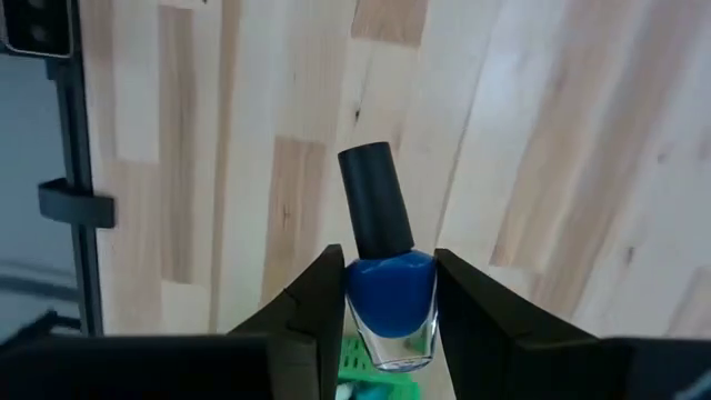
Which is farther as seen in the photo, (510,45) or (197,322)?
(197,322)

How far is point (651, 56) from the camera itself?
0.760 ft

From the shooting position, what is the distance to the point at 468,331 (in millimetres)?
75

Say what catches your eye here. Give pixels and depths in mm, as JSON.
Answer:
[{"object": "blue nail polish bottle", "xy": [388, 291], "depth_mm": 88}]

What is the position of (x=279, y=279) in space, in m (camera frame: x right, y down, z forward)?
(-0.064, 0.065, 0.300)

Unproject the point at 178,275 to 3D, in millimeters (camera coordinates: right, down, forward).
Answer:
(-152, 63, 305)

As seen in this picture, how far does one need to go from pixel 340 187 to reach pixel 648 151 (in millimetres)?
220

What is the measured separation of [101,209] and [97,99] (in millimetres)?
86

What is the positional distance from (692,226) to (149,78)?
0.412 m

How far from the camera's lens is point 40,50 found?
0.238 meters

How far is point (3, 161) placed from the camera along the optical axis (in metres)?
0.289

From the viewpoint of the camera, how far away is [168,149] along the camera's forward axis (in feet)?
0.884

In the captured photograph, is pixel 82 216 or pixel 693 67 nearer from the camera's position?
pixel 693 67

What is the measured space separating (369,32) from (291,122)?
0.264 ft

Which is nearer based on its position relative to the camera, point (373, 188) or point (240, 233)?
point (373, 188)

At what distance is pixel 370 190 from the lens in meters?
0.091

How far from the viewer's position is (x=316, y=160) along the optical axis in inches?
10.46

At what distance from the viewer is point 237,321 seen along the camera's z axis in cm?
31.8
